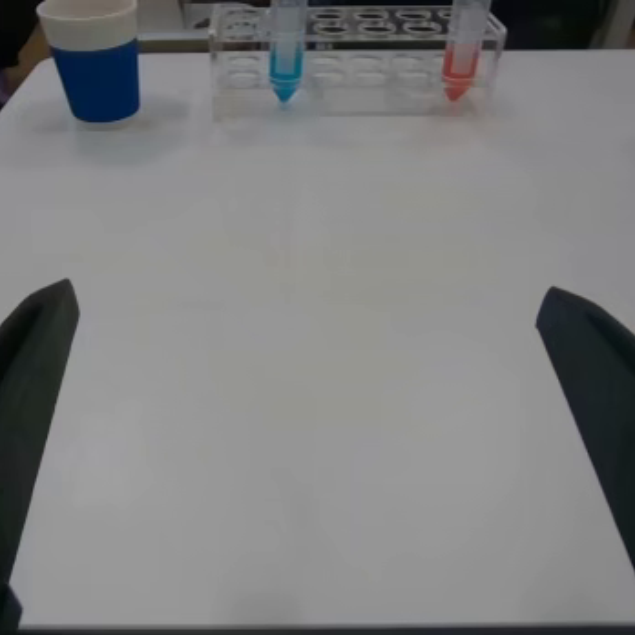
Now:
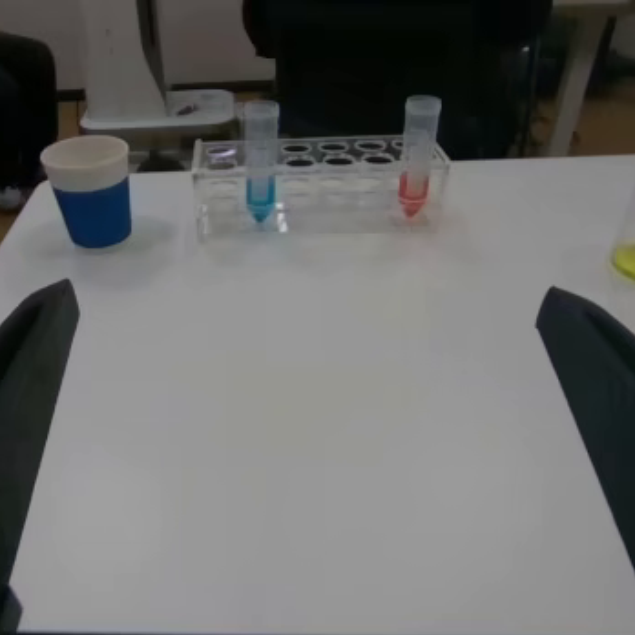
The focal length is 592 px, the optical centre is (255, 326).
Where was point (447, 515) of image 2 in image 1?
[497, 407]
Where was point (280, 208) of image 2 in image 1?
[307, 85]
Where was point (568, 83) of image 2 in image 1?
out of view
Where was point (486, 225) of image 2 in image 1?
[540, 113]
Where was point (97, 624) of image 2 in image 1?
[85, 508]
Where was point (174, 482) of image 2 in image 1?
[179, 362]
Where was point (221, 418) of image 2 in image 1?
[235, 298]
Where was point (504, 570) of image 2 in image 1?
[564, 468]
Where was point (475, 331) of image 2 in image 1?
[528, 218]
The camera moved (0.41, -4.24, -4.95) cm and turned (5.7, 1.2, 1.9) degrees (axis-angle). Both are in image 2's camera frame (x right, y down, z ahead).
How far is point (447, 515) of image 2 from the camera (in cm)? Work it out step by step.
Same point in image 1: (497, 407)
Lens distortion: small
With the camera's turn undone = (497, 407) rotated by (-5.7, -1.2, -1.9) degrees = (490, 459)
Disparity in y = 459 - 515 = -56 px
Pixels from centre = 459 - 326 = 133 px
Depth = (focal length × move down - pixels from centre × move ahead) / disparity = (592 × (-4.24) - 133 × (-4.95)) / (-56) = (-2510.08 - (-658.35)) / (-56) = -1851.73 / (-56) = 33.1 cm
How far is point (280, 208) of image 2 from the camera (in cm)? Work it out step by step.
Same point in image 1: (307, 85)
Lens distortion: small
With the camera's turn undone = (307, 85) rotated by (-5.7, -1.2, -1.9) degrees = (286, 150)
Disparity in y = 150 - 208 = -58 px
Pixels from centre = 150 - 326 = -176 px
Depth = (focal length × move down - pixels from centre × move ahead) / disparity = (592 × (-4.24) - (-176) × (-4.95)) / (-58) = (-2510.08 - 871.2) / (-58) = -3381.28 / (-58) = 58.3 cm
